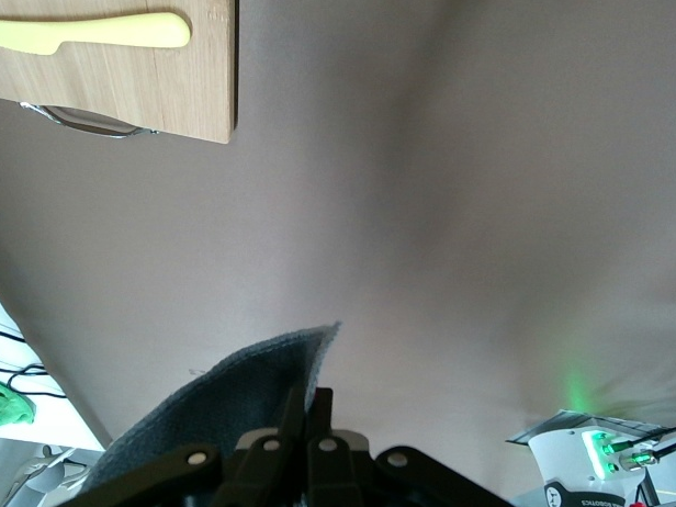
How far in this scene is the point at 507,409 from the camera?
74.5cm

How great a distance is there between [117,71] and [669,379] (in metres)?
0.791

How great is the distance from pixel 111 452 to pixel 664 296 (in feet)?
1.835

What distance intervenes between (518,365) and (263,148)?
1.605 ft

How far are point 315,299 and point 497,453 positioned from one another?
67.4 centimetres

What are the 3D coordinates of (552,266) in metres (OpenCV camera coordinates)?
(0.231, 0.014, 0.453)

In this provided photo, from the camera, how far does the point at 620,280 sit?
46.2 cm

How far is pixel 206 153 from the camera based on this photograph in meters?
0.381

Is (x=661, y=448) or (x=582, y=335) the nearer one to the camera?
(x=582, y=335)

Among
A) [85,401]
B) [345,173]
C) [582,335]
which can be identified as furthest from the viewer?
[85,401]

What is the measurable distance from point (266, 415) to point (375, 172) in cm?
26.3

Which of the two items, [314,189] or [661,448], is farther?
[661,448]

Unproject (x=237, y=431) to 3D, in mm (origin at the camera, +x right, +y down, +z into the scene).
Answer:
(-39, 69, 163)

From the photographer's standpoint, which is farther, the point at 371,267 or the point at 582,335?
the point at 582,335

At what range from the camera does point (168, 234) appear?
466mm

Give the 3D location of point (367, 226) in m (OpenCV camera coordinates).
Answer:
(0.030, -0.027, 0.433)

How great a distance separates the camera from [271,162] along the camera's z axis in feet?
1.255

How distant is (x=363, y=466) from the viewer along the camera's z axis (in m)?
0.113

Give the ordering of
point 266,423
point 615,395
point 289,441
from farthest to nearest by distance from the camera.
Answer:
point 615,395 > point 266,423 > point 289,441

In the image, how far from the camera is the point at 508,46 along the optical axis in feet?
0.958

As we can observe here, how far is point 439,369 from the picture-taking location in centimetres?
65.1

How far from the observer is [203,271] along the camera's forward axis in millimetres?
512

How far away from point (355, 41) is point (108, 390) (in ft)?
2.693
